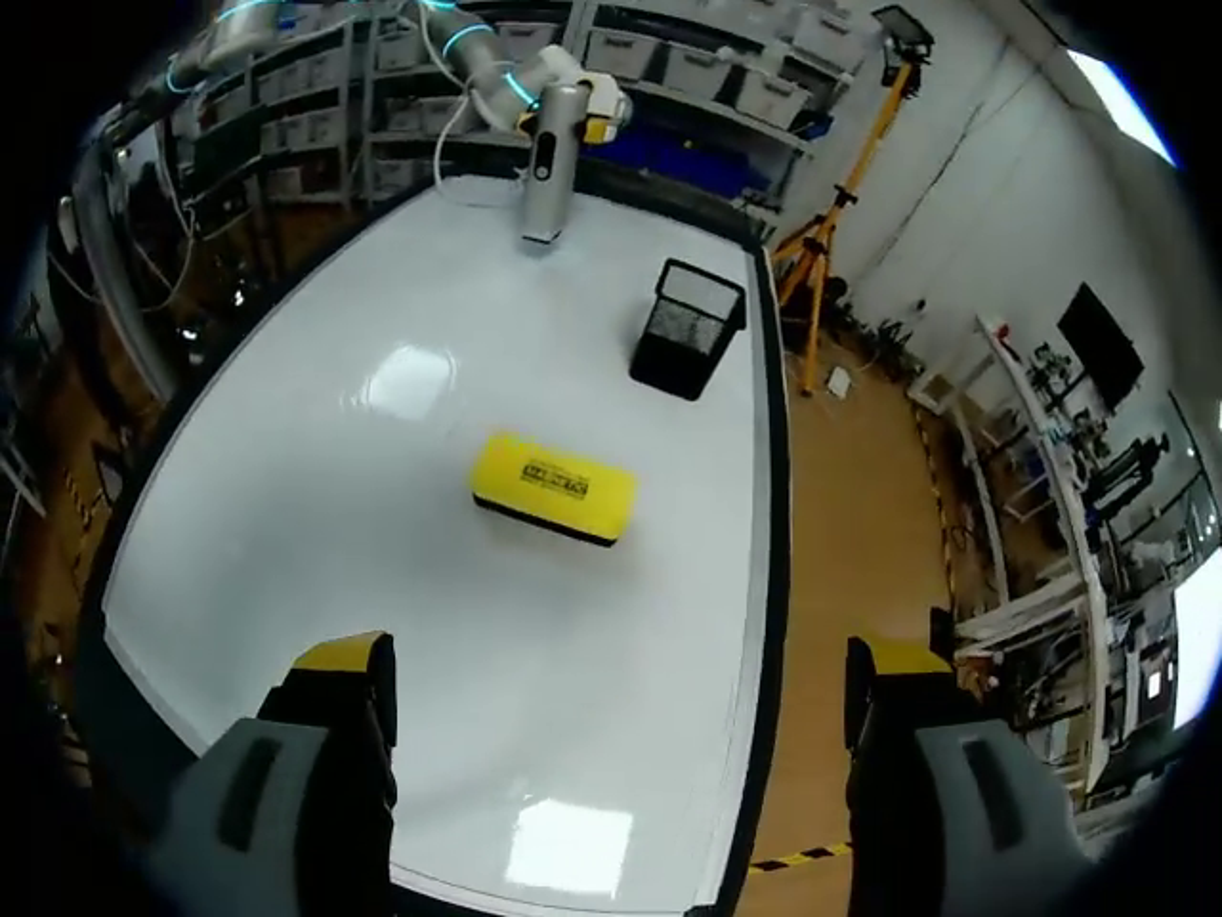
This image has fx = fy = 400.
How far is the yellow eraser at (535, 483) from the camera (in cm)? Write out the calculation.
Real span ≈ 11.1 cm
Edge pixels: (475, 464), (630, 513)
Apparent span = √((630 - 475)² + (513 - 464)²) = 163 px
Depth = focal length · real span / apparent span = 400 · 11.1 / 163 = 27.2 cm
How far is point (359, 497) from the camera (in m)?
0.253
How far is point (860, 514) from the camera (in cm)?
141.3
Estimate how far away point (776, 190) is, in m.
1.638
